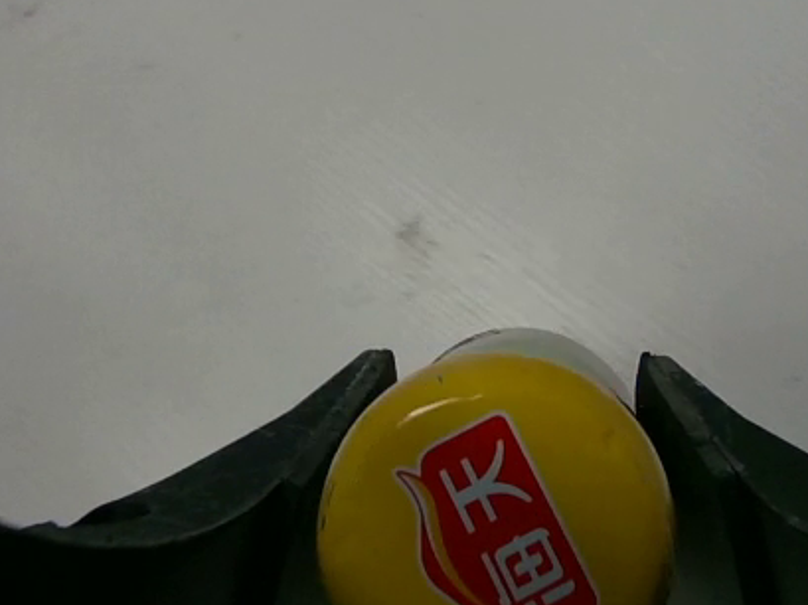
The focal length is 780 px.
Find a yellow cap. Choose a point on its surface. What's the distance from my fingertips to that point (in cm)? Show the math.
Where the fingertips would meet: pixel (514, 369), depth ≈ 14.9 cm
Yellow cap: pixel (496, 501), depth ≈ 7.2 cm
Forward = object depth − fingertip depth = 7.2 − 14.9 = -7.7 cm
Right of the fingertips ≈ -0.2 cm
Down from the fingertips ≈ 0.2 cm
Total distance = √(forward² + right² + down²) = √((-7.7)² + (-0.2)² + 0.2²) = 7.7 cm
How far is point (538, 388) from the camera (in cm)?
7.6
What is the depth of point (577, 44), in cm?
29.1
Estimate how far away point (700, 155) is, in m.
0.278
